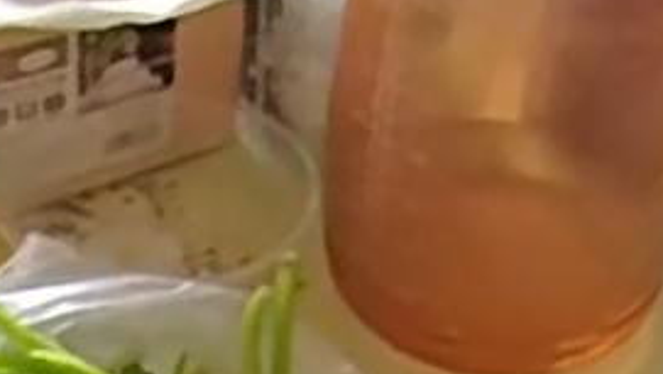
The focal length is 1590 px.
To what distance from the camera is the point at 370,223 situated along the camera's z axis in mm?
520

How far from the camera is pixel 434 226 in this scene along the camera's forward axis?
0.496m

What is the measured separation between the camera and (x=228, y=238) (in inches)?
23.37

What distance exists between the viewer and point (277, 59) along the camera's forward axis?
609mm

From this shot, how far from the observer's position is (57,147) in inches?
23.82

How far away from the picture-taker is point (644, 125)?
487mm

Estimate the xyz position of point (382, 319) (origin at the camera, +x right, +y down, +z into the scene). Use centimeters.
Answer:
(1.7, 4.4, 53.7)

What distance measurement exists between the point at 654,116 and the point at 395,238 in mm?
91

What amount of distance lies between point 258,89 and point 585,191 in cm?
17.9

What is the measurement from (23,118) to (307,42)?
0.105m

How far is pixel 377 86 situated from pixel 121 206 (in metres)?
0.154

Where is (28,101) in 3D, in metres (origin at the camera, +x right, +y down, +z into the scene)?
(-0.106, -0.030, 0.569)

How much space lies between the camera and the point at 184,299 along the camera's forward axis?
48.3 centimetres

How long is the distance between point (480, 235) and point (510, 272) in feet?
0.052

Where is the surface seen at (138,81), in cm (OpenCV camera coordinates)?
(-7.2, -3.9, 59.8)

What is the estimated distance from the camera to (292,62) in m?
0.601

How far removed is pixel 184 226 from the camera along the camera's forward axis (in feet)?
1.971
